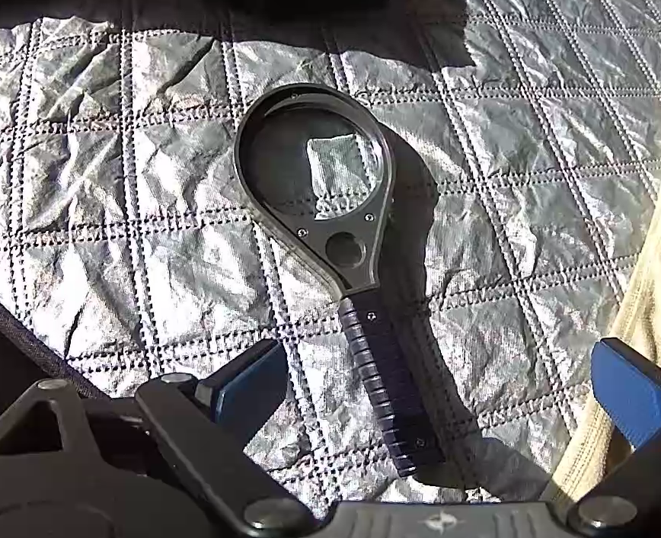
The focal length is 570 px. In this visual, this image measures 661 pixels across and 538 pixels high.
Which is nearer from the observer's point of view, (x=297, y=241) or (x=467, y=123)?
(x=297, y=241)

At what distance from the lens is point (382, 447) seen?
20.0 cm

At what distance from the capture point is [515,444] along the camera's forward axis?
207 millimetres

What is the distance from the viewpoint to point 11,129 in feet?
0.714

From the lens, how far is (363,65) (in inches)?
10.25

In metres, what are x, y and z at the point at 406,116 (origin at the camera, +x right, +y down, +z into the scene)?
(0.034, -0.070, 0.254)

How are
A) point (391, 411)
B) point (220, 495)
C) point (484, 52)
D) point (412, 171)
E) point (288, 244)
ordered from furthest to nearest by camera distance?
point (484, 52) > point (412, 171) > point (288, 244) > point (391, 411) > point (220, 495)

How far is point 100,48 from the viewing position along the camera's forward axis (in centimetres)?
24.0

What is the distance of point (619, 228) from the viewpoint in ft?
0.823

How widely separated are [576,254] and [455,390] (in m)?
0.089

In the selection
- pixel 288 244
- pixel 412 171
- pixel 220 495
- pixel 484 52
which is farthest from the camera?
pixel 484 52

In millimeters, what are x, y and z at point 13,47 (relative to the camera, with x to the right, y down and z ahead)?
(-163, -102, 235)

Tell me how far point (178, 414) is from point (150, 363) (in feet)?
0.372

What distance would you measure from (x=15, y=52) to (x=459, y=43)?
0.230 meters

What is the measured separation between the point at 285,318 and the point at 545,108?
0.175 meters

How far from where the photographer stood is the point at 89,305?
20.0 centimetres

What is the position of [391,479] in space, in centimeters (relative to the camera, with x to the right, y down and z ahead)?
(1.9, 7.6, 19.6)

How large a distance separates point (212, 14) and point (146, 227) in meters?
0.116

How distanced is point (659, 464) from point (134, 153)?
219 mm

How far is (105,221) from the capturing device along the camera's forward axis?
0.214 meters

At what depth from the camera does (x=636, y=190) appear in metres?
0.262

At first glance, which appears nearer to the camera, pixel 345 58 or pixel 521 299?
pixel 521 299

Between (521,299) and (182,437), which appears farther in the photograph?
(521,299)
